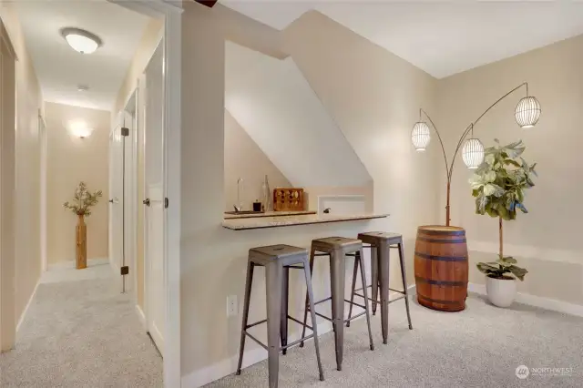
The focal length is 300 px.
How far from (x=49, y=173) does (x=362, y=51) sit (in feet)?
14.2

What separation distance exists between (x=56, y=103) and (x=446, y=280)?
5.28m

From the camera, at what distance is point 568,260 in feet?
8.88

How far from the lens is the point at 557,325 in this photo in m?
2.44

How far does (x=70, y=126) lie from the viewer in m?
4.30

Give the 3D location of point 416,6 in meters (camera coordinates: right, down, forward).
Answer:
(0.91, -1.36, 2.21)

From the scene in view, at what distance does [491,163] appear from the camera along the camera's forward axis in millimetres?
2824

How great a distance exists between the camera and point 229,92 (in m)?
2.94

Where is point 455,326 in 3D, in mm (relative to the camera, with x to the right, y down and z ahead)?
(1294, 1049, 2404)

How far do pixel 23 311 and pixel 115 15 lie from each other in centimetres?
250

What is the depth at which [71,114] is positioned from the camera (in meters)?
4.34

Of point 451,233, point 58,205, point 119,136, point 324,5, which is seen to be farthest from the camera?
point 58,205

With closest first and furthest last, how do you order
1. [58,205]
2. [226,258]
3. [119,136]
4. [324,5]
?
[226,258] < [324,5] < [119,136] < [58,205]

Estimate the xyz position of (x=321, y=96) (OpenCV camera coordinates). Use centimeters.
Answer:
(23, -75, 233)

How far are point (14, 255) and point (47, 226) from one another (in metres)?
2.49

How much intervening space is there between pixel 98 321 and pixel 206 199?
66.5 inches

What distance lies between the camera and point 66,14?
83.4 inches

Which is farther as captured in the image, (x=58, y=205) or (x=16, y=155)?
(x=58, y=205)

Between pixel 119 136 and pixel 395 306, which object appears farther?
pixel 119 136

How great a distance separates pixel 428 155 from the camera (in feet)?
11.2

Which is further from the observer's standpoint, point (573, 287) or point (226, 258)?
point (573, 287)

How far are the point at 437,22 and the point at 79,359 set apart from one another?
11.6 feet

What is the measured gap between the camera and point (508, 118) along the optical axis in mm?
3068
